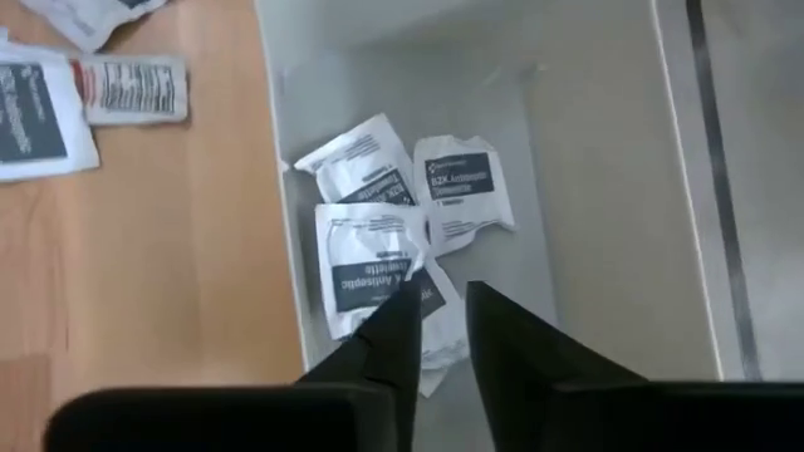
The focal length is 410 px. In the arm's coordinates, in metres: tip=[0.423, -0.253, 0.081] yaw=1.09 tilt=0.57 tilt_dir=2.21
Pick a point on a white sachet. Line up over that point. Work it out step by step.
White sachet: pixel (461, 192)
Spot straight below the gripper: (383, 291)
Offset right in the image ≈ 0.038 m
Offset up in the image ≈ 0.049 m
Image right, in the arm's axes = (cos(yaw), sin(yaw)) = (cos(1.09), sin(1.09)) = (0.462, 0.887)
Image up, in the arm's axes = (-sin(yaw), cos(yaw)) = (-0.887, 0.462)
Move = offset right · image right + offset up · image up = 0.038 · (0.462, 0.887) + 0.049 · (-0.887, 0.462) = (-0.026, 0.056) m
Goal = tip + move = (0.423, -0.253) + (-0.026, 0.056) = (0.397, -0.197) m
Distance to move = √((-0.026)² + 0.056²) = 0.062 m
Already lined up (within 0.02 m)? 0.062 ≥ 0.02, so no
